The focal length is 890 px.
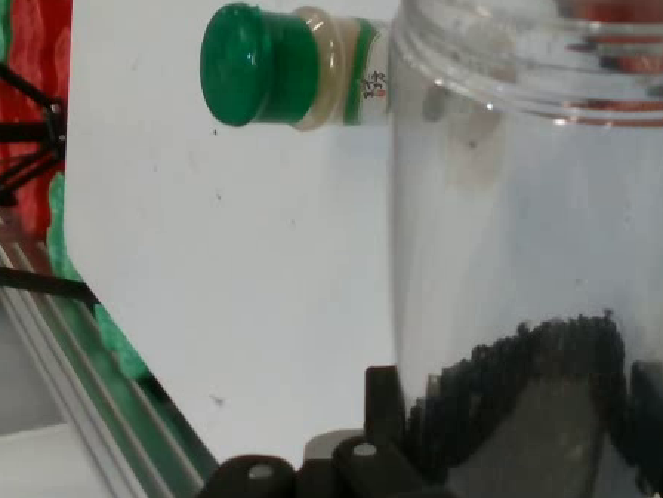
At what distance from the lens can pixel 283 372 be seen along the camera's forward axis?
47.0 centimetres

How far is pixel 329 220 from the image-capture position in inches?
16.52

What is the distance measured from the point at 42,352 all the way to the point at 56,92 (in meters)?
0.26

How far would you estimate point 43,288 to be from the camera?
0.76 meters

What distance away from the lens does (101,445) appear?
2.594ft

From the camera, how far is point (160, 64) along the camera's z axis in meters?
0.57

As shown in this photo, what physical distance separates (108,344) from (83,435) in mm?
90

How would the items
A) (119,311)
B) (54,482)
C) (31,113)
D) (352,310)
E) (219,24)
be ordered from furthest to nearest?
(31,113)
(54,482)
(119,311)
(352,310)
(219,24)

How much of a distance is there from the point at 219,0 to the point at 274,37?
24.2 cm

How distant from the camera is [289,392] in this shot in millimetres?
467

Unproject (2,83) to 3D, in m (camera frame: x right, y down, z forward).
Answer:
(-0.403, -0.203, 1.118)

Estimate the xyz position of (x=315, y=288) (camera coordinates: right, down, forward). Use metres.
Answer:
(-0.008, 0.019, 0.435)

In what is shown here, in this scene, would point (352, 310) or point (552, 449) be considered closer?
point (552, 449)

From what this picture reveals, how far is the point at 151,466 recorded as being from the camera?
0.74 meters

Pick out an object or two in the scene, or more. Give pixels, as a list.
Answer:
- clear plastic screw-neck jar [573, 240]

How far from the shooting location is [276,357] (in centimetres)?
47.6

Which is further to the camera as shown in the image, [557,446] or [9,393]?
[9,393]

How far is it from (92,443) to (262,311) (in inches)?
15.47
